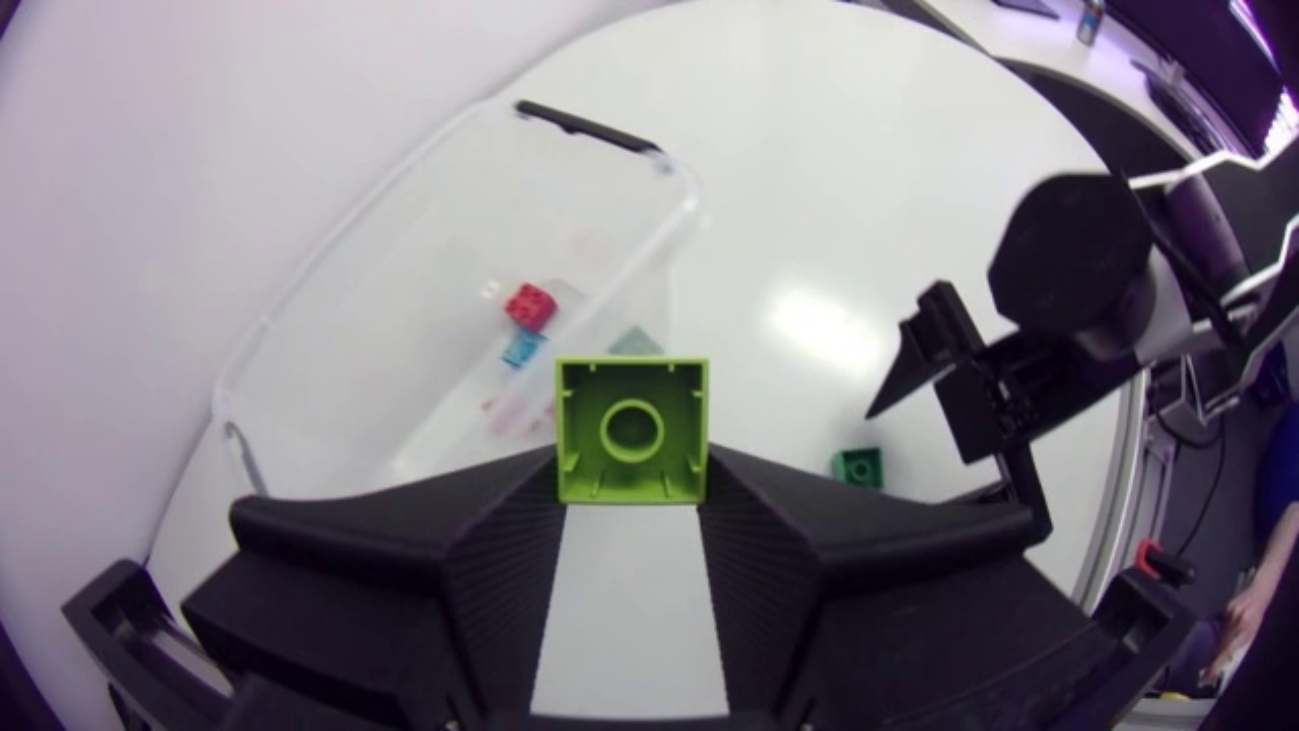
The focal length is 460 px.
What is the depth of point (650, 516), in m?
0.305
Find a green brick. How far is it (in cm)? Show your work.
Position in the image: (630, 399)
Opposite edges: (630, 356), (630, 502)
Size in pixels = 502 − 356 = 146 px
Real size ≈ 3.2 cm
Distance = focal length × real size / size in pixels = 460 × 3.2 / 146 = 10.1 cm
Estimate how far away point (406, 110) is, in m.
0.506
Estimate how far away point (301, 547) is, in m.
0.039
